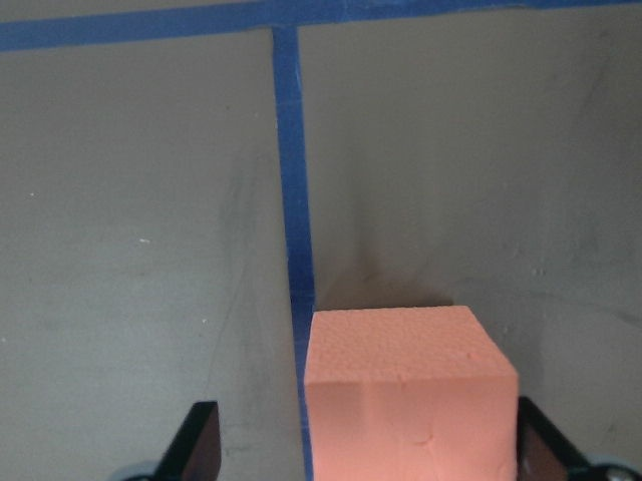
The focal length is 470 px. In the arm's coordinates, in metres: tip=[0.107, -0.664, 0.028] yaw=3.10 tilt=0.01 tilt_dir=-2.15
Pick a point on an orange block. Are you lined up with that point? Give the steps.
Orange block: at (406, 392)
Going straight down, the gripper lands at: (357, 409)
Offset right in the picture: about 0.011 m
Offset up in the picture: about 0.019 m
Picture right, in the arm's axes = (cos(yaw), sin(yaw)) = (cos(3.10), sin(3.10)) = (-0.999, 0.042)
Picture up, in the arm's axes = (-sin(yaw), cos(yaw)) = (-0.042, -0.999)
Move = offset right * picture right + offset up * picture up = 0.011 * (-0.999, 0.042) + 0.019 * (-0.042, -0.999) = (-0.012, -0.019) m
Target = tip + move = (0.107, -0.664) + (-0.012, -0.019) = (0.095, -0.683) m
Distance to move = sqrt((-0.012)^2 + (-0.019)^2) = 0.022 m
Lined up (within 0.02 m)? 0.022 >= 0.02, so no
